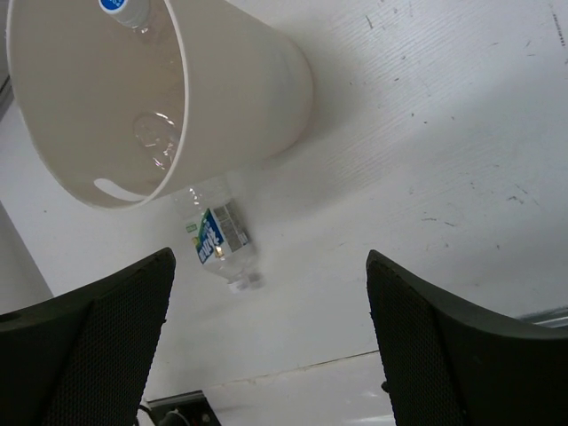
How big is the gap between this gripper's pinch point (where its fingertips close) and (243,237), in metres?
0.37

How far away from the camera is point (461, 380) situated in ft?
0.22

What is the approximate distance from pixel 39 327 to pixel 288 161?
1.356 ft

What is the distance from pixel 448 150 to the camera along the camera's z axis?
0.38 m

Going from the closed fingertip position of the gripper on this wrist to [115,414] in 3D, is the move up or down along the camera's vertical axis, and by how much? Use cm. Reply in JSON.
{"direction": "down", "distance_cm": 3.9}

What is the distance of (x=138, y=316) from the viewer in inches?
4.43

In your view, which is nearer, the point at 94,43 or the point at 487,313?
the point at 487,313

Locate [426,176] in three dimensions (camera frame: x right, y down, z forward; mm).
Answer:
(161, -48, 393)

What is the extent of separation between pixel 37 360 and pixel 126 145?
1.067ft

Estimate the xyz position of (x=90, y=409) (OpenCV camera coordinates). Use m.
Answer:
(-0.049, 0.048, 0.086)

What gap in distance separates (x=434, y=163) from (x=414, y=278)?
0.32 m

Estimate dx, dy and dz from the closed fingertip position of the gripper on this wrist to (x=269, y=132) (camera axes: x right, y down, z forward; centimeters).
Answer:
(-0.8, -10.1, 19.4)

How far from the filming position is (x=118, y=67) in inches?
13.53

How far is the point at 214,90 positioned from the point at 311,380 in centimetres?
47.1

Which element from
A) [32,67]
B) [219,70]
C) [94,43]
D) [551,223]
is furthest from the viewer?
[551,223]

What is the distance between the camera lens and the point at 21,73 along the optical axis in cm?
28.9

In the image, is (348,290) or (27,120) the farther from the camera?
(348,290)

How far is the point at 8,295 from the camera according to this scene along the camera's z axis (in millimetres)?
851

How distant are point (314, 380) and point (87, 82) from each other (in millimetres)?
499

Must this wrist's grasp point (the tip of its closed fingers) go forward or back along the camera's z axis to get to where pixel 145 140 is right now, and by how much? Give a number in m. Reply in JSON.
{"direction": "forward", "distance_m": 0.127}

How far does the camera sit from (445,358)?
0.07m

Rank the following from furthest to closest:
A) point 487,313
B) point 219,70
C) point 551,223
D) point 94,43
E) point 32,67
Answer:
point 551,223 > point 94,43 > point 32,67 > point 219,70 > point 487,313

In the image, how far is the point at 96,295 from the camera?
0.306 feet

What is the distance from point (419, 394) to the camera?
89 mm

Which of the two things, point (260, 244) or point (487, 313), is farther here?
point (260, 244)

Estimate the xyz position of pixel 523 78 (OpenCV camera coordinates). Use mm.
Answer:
(231, -135, 331)

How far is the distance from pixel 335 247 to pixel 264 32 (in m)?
0.27
